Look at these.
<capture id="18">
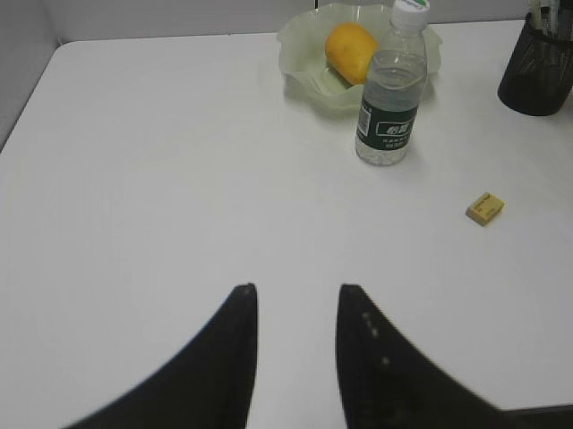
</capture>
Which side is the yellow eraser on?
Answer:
right
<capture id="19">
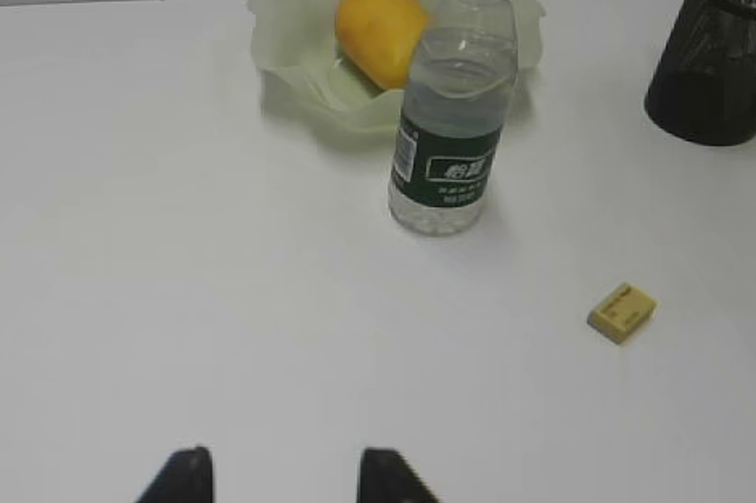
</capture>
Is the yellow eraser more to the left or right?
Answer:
right
